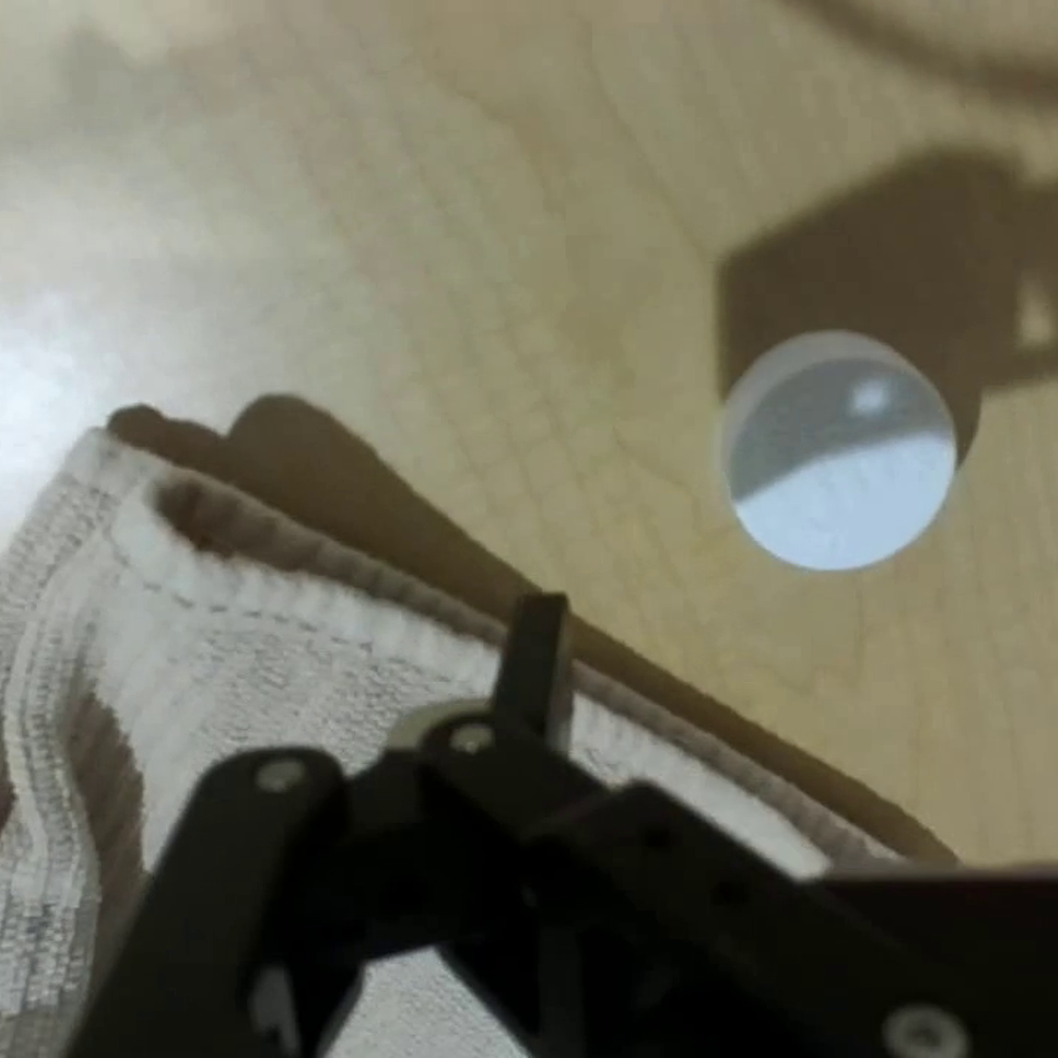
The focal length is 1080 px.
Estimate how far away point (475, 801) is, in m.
0.105
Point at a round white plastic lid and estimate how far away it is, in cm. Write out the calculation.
Pixel: (839, 456)
Edge pixels: (795, 337), (879, 560)
Size in the image = sqrt((879 - 795)**2 + (560 - 337)**2) = 238 px
Physical size ~ 4.6 cm
Depth = focal length * physical size / size in the image = 1080 * 4.6 / 238 = 20.9 cm
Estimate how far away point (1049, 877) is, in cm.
9.7
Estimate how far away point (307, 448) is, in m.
0.209
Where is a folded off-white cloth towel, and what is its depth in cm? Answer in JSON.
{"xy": [262, 676], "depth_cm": 20.3}
